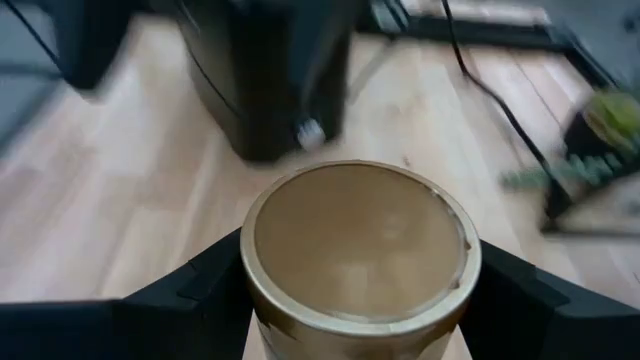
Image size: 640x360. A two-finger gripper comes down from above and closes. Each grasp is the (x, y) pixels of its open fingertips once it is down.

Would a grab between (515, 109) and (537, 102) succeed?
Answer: No

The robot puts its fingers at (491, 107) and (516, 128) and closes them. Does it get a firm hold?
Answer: No

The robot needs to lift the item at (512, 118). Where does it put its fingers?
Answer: [[489, 119], [519, 120]]

